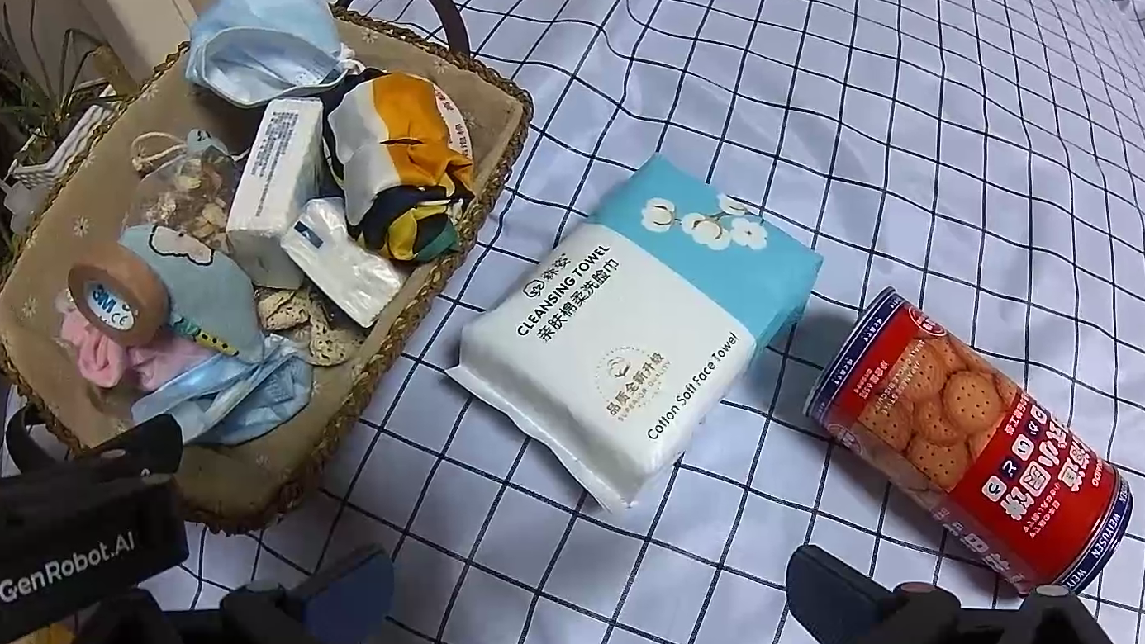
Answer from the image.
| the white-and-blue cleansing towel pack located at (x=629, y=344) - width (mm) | 97 |
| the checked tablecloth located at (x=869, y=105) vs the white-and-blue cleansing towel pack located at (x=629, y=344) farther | checked tablecloth |
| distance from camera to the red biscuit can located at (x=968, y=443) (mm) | 214 |
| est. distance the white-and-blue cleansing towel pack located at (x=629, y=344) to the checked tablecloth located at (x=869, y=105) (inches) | 9.7 |
